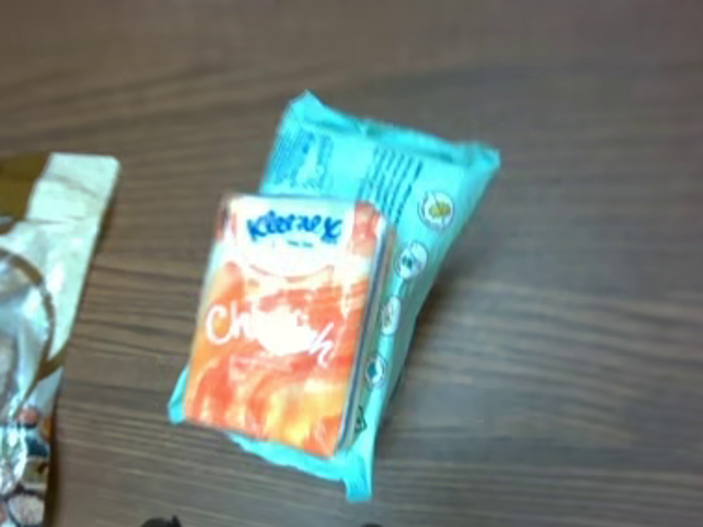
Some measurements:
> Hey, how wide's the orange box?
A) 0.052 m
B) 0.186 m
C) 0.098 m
A
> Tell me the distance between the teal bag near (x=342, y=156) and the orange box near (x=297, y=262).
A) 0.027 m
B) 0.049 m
B
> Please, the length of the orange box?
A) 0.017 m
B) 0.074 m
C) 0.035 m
B
